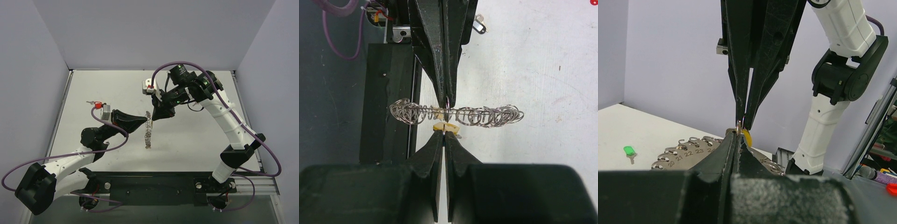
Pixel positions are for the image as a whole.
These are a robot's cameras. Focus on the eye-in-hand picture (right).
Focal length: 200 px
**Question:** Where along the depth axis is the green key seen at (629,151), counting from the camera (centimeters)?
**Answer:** 56.7

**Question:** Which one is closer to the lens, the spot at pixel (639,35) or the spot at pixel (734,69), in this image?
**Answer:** spot at pixel (734,69)

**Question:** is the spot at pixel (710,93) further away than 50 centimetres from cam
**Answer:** yes

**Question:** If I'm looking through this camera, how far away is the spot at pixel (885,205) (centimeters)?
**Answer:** 68.3

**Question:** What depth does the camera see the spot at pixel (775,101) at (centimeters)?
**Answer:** 78.4

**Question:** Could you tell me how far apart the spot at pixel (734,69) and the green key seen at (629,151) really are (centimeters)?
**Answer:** 55.3

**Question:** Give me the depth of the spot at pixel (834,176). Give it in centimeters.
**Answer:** 77.0

